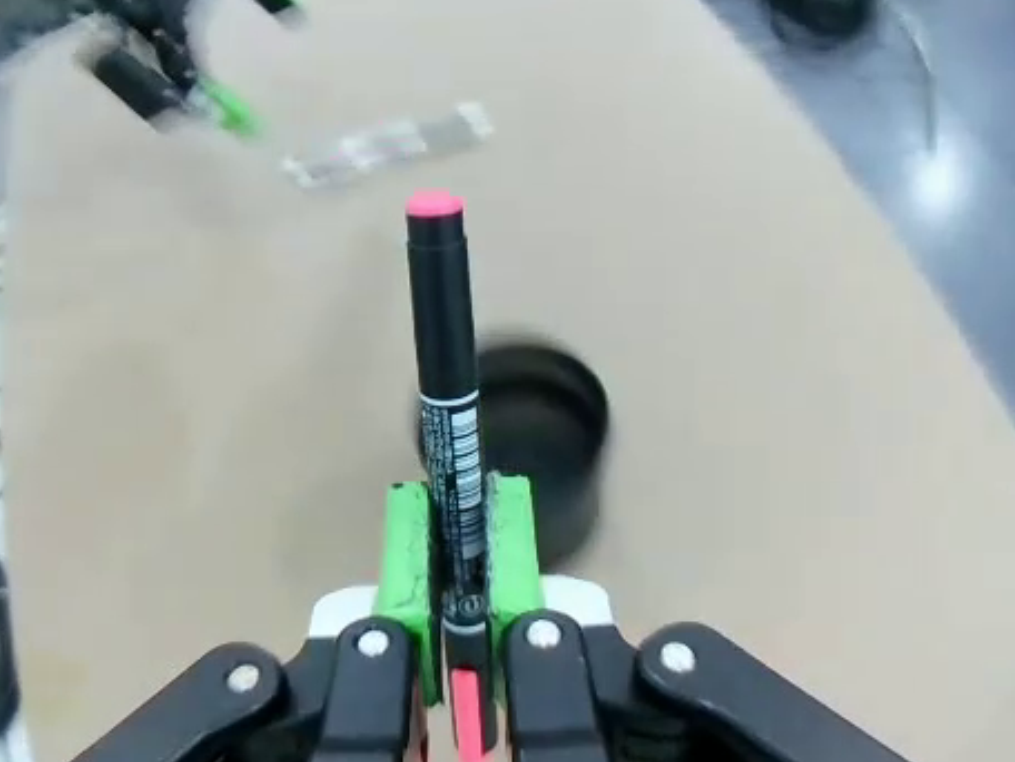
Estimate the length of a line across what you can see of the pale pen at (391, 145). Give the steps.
Actual size: about 14.4 cm
Endpoints: (287, 176), (488, 117)
Size in pixels = sqrt((488 - 287)^2 + (176 - 117)^2) = 209 px
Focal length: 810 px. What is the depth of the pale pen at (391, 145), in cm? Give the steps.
Depth = focal length * actual size / size in pixels = 810 * 14.4 / 209 = 55.8 cm
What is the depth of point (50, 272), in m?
0.526
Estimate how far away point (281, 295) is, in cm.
49.1
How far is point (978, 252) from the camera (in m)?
1.429
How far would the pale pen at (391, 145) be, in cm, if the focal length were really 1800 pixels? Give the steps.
Depth = focal length * actual size / size in pixels = 1800 * 14.4 / 209 = 124.0 cm
